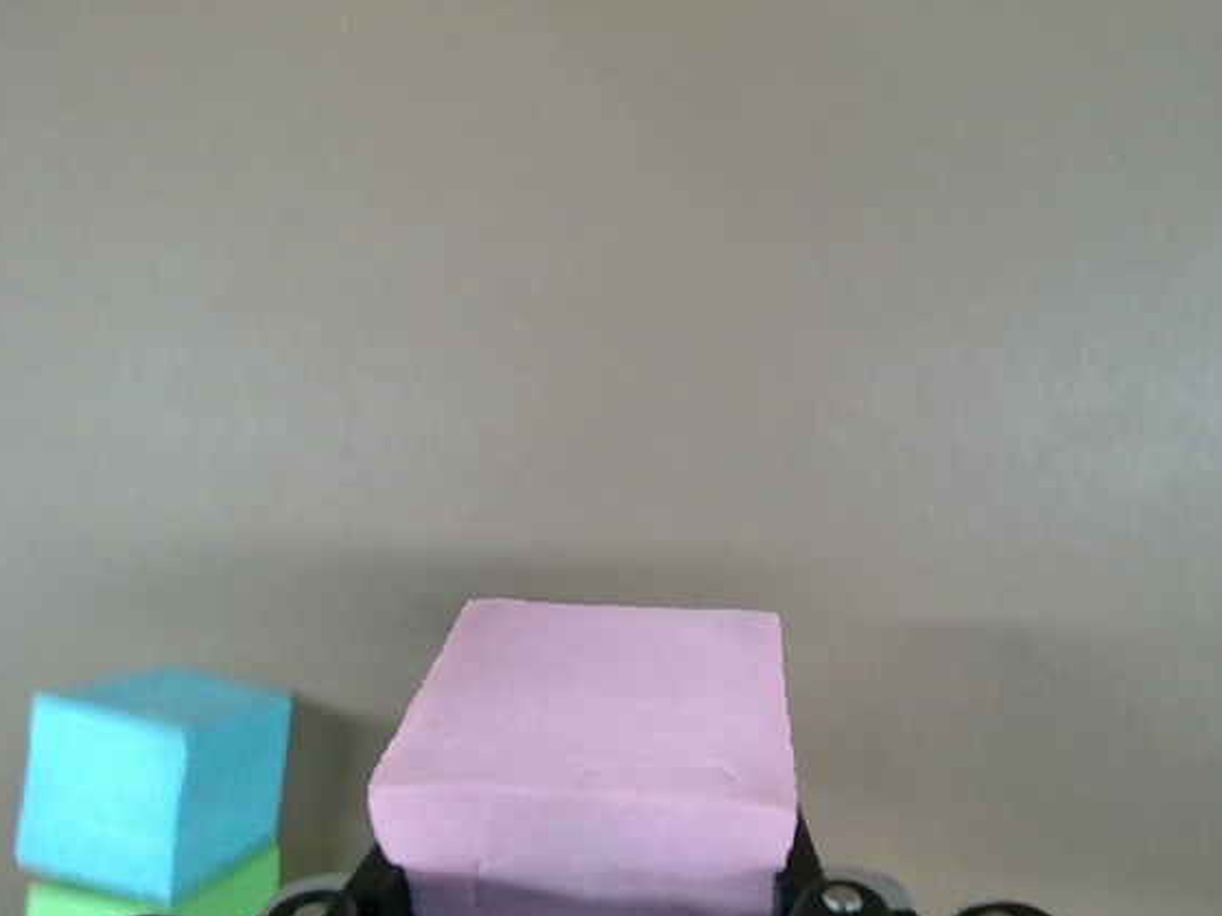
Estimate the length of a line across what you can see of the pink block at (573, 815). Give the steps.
Physical size: about 6.0 cm
Edge pixels: (372, 815), (794, 815)
Size in the image = 794 - 372 = 422 px
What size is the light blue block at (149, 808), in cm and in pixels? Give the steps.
Physical size: about 8.5 cm
Edge pixels: (139, 899), (166, 669)
Size in the image = sqrt((166 - 139)^2 + (899 - 669)^2) = 232 px
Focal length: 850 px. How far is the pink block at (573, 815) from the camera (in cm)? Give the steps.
Depth = focal length * physical size / size in the image = 850 * 6.0 / 422 = 12.1 cm
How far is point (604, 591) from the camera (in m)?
0.312
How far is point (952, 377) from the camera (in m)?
0.289
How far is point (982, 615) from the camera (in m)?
0.288
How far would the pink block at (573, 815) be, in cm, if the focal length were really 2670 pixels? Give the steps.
Depth = focal length * physical size / size in the image = 2670 * 6.0 / 422 = 38.0 cm
